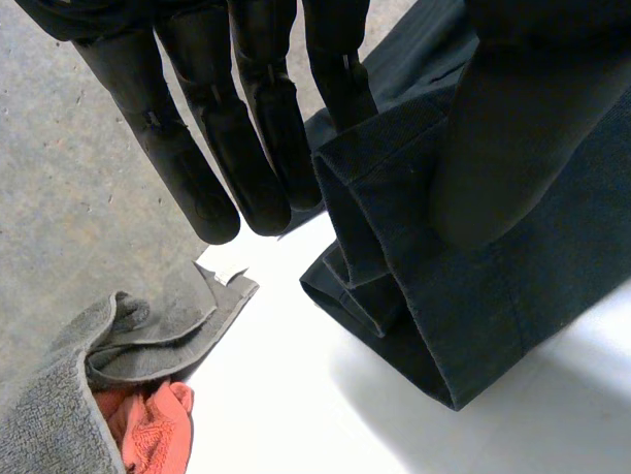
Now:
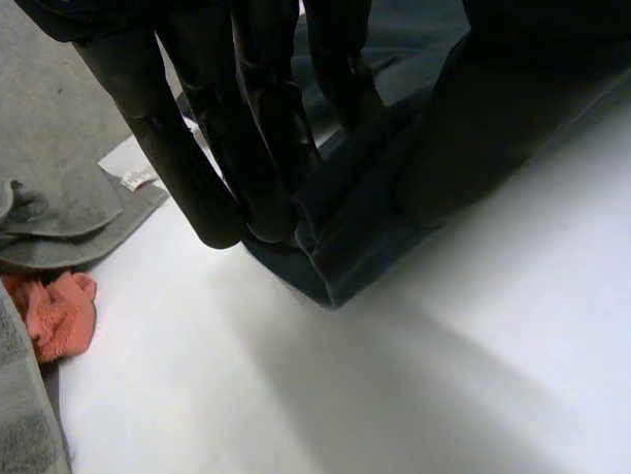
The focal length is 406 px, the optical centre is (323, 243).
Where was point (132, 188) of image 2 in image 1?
[224, 282]
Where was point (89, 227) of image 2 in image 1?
[186, 329]
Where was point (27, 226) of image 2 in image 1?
[131, 336]
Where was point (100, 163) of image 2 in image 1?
[197, 261]
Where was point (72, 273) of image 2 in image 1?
[171, 382]
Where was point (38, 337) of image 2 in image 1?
[133, 465]
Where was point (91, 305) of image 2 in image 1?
[187, 419]
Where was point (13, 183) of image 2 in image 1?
[119, 294]
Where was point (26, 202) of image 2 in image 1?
[130, 312]
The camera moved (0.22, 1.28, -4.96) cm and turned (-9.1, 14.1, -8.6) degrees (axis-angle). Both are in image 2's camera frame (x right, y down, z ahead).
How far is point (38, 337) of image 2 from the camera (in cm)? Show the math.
In image 1: (133, 465)
Lens distortion: small
With the camera's turn undone = (133, 465) rotated by (9.1, -14.1, 8.6) degrees = (-19, 376)
Parallax in x = -19 − 38 = -57 px
Pixels from centre = -19 − 323 = -342 px
Depth = (focal length × move right − pixels from centre × move ahead) / parallax = (406 × 0.22 − (-342) × (-4.96)) / (-57) = (89.32 − 1696.32) / (-57) = -1607 / (-57) = 28.2 cm
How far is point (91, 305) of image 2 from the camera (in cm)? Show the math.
In image 1: (187, 419)
Lens distortion: small
With the camera's turn undone = (187, 419) rotated by (9.1, -14.1, 8.6) degrees = (52, 333)
Parallax in x = 52 − 91 = -39 px
Pixels from centre = 52 − 323 = -271 px
Depth = (focal length × move right − pixels from centre × move ahead) / parallax = (406 × 0.22 − (-271) × (-4.96)) / (-39) = (89.32 − 1344.16) / (-39) = -1254.84 / (-39) = 32.2 cm
